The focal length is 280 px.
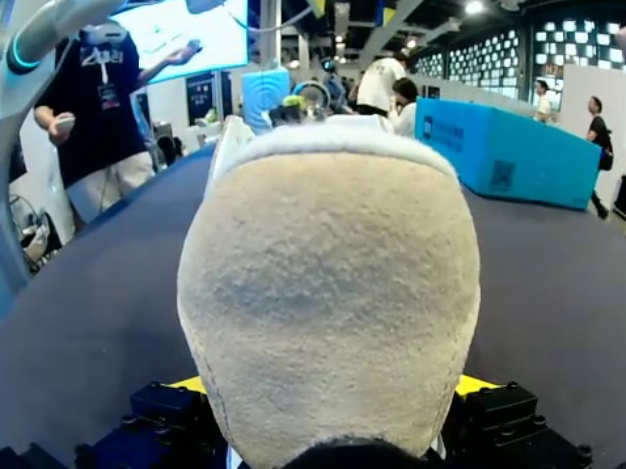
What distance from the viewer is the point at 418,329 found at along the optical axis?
5.2cm

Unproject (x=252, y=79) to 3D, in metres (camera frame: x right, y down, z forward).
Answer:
(-0.745, -1.863, 2.864)

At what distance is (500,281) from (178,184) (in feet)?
1.705

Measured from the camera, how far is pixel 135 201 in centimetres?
42.0

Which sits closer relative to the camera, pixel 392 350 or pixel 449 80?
pixel 392 350

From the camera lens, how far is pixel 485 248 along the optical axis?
0.235 metres

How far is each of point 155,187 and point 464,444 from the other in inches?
22.75

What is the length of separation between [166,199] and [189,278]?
1.336 ft

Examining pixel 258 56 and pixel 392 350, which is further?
pixel 258 56

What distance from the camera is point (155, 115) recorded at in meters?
3.449

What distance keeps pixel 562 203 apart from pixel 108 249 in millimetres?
717

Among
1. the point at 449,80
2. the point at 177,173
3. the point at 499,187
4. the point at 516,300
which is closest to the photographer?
the point at 516,300

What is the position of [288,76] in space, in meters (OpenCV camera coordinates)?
(-0.317, -1.886, 2.893)

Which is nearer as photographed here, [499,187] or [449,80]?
[499,187]

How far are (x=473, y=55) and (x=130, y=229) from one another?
7.055 m

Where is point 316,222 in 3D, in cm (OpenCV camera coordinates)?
(0.1, -0.2, 5.2)

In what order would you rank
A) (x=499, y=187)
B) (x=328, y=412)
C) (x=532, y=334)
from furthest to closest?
1. (x=499, y=187)
2. (x=532, y=334)
3. (x=328, y=412)

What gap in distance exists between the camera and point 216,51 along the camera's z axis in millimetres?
1470

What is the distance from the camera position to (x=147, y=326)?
163mm

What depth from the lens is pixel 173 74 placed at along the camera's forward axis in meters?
1.502

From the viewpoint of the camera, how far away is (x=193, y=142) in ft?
13.327

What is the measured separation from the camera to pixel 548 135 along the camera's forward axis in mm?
301

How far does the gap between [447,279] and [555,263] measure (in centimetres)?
27.1
